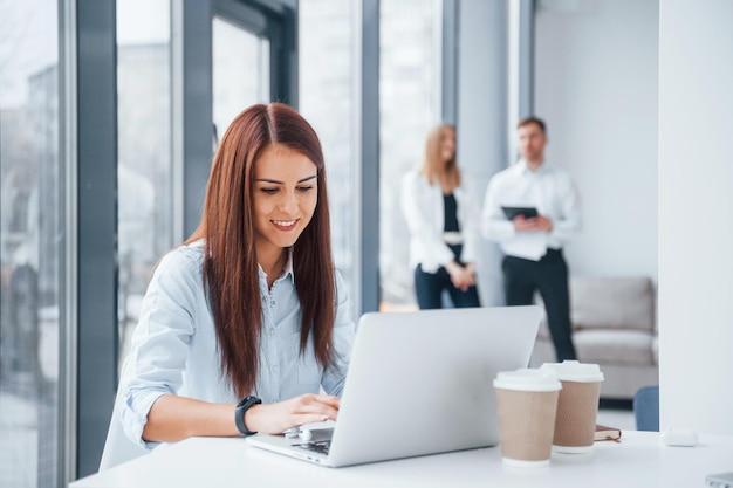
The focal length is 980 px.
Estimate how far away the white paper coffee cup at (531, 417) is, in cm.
135.3
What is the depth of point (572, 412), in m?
1.48
